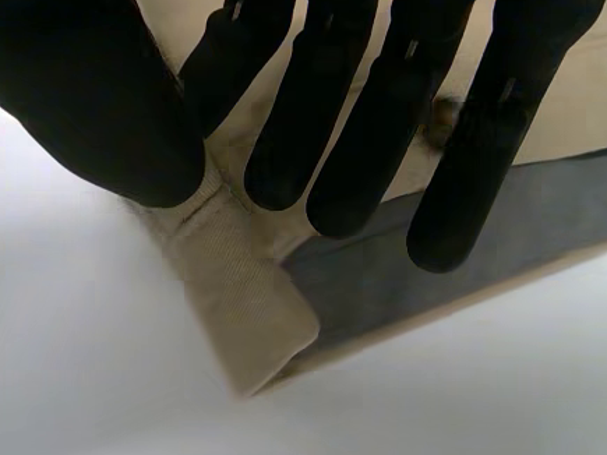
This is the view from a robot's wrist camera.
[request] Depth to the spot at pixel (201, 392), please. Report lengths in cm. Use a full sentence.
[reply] The camera sees the spot at pixel (201, 392) at a depth of 19.8 cm.
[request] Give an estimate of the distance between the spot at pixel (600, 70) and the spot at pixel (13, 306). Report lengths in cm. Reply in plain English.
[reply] Straight-line distance, the spot at pixel (600, 70) to the spot at pixel (13, 306): 24.3 cm.
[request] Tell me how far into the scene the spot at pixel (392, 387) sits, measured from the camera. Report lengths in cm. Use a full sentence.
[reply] The scene depth at the spot at pixel (392, 387) is 20.6 cm.
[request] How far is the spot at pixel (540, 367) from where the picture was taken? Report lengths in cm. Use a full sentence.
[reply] By my estimate, the spot at pixel (540, 367) is 21.1 cm from the camera.
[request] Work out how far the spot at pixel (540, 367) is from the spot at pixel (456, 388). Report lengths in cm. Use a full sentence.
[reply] The Euclidean distance from the spot at pixel (540, 367) to the spot at pixel (456, 388) measures 3.3 cm.
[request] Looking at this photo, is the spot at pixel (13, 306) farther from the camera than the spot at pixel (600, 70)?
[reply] No.
